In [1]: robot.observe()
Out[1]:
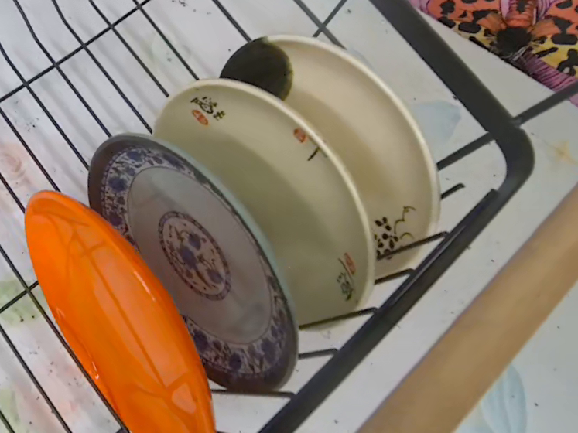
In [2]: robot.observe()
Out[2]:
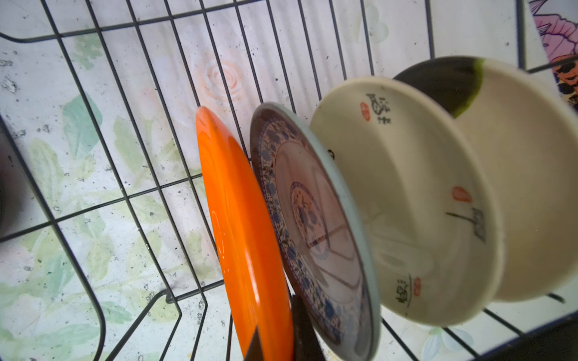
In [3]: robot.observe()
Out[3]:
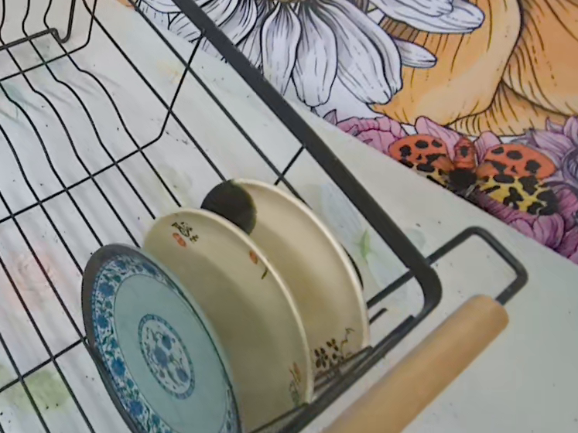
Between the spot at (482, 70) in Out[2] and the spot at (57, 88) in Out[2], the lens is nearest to the spot at (482, 70) in Out[2].
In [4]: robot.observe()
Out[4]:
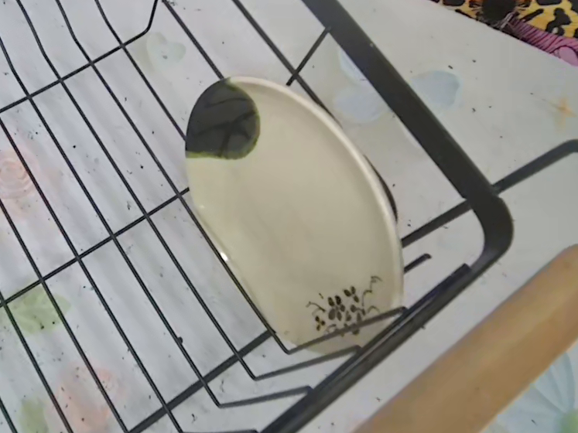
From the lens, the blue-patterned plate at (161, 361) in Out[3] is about 13 inches away.
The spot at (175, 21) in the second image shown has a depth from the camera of 7 inches.
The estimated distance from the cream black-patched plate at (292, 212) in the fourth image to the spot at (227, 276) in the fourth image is 3 inches.
